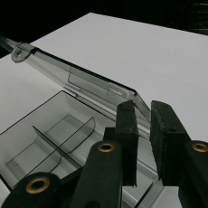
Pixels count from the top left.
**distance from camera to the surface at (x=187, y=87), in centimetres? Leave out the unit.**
31.0

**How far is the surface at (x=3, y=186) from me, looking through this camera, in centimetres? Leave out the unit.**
25.0

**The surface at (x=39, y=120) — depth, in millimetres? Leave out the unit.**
282

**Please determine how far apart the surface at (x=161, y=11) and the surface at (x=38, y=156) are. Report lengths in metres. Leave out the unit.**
1.338

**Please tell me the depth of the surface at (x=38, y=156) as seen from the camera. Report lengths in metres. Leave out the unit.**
0.271

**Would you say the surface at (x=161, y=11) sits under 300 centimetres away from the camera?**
Yes.

